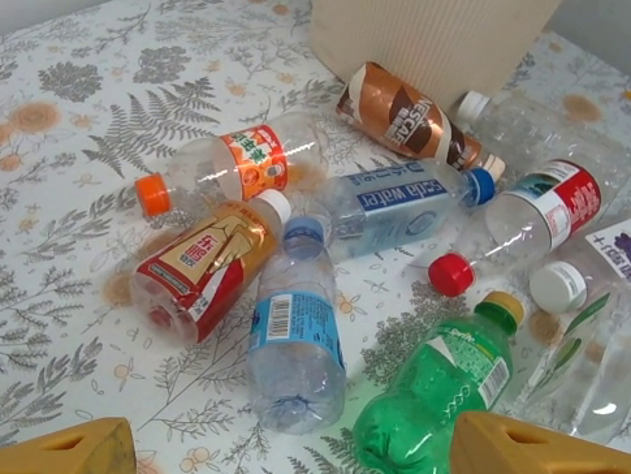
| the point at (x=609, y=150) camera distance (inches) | 18.7 |
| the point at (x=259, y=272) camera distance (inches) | 14.4 |
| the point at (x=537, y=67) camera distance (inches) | 25.8 |
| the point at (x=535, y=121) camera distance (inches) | 19.0 |
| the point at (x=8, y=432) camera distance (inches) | 11.7 |
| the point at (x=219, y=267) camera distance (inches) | 13.0 |
